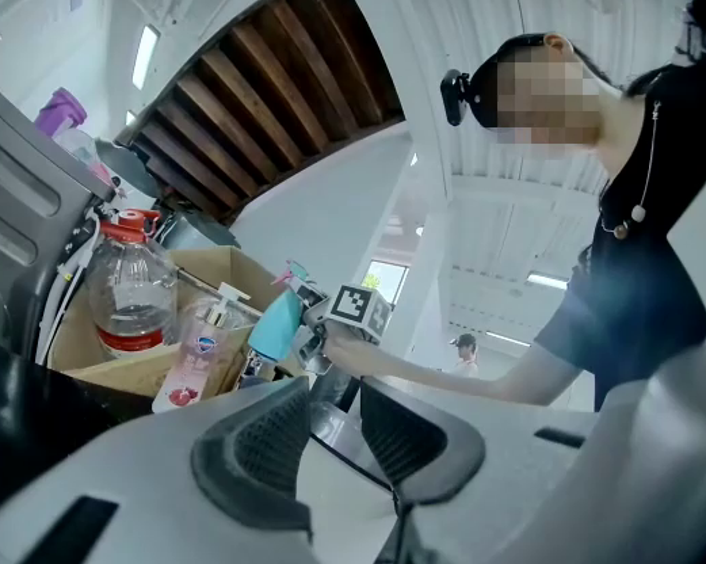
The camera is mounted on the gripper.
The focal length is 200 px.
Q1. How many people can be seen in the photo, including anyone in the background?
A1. Two

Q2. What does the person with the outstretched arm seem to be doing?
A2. Handling items by a cardboard box

Q3. How much distance lies between the teal bottle @ (277,323) and the surface at (180,270), point to point, in millimetres?
A3. 430

Q4. From the camera, how far is the surface at (180,270), in millimetres?
A4. 508

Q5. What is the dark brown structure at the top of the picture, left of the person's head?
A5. A wooden staircase

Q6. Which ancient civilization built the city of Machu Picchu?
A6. The Inca civilization built Machu Picchu.

